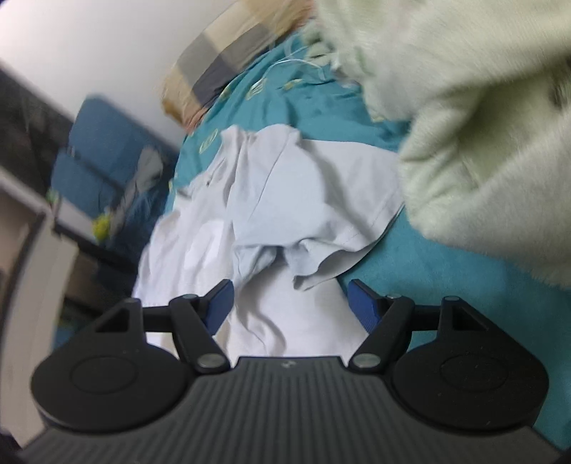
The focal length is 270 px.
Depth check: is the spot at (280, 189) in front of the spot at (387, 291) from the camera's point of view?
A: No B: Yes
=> A
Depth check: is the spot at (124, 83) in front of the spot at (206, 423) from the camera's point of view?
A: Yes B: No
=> B
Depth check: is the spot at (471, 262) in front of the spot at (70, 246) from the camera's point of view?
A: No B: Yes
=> B
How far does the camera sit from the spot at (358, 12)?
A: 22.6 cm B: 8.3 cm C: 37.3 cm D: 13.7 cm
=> D
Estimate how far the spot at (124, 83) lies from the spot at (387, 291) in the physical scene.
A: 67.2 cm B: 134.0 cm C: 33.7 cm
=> B
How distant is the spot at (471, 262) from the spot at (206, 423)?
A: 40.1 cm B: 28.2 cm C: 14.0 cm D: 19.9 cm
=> D
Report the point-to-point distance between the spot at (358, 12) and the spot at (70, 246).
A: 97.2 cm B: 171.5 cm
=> A
